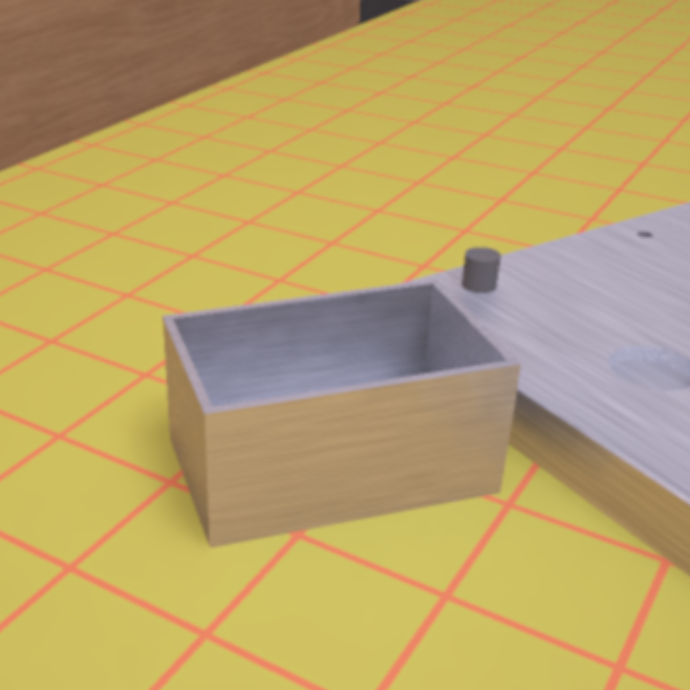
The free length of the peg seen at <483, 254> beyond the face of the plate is 1.1 centimetres.
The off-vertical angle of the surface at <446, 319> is 0°.
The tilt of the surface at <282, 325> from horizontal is 90°.
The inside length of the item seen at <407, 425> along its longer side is 7.2 centimetres.
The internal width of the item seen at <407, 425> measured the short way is 4.2 centimetres.
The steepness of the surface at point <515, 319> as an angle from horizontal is 0°.
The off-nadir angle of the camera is 60°.
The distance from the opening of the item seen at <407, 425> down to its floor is 3.6 centimetres.
